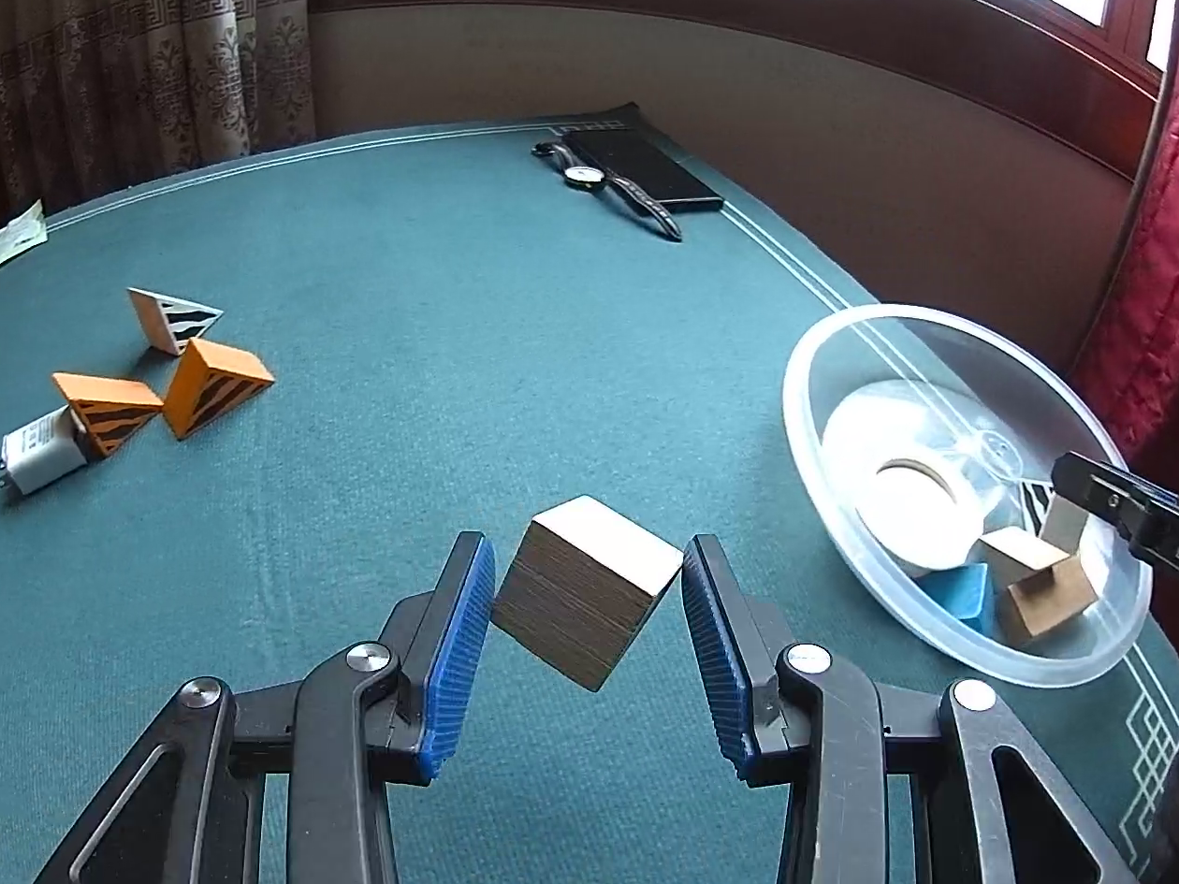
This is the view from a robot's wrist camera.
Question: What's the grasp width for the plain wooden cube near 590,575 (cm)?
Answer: 2.9 cm.

